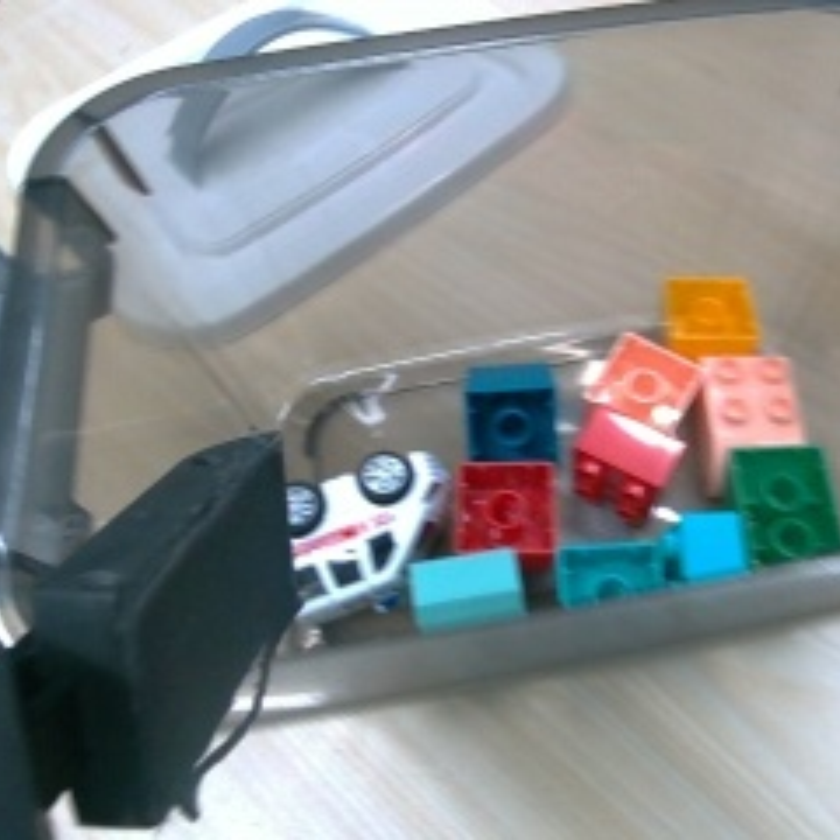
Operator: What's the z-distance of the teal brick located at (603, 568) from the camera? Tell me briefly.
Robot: Depth: 238 mm.
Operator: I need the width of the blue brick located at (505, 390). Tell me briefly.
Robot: Around 30 mm, I'd say.
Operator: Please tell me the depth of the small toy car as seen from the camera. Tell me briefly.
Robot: Roughly 227 mm from the viewpoint.
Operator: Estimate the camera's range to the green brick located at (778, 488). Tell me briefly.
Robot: 250 mm from the camera.
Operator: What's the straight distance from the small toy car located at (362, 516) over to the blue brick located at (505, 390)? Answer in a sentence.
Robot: My estimate is 65 mm.
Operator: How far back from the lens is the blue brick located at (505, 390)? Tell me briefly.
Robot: Depth: 259 mm.
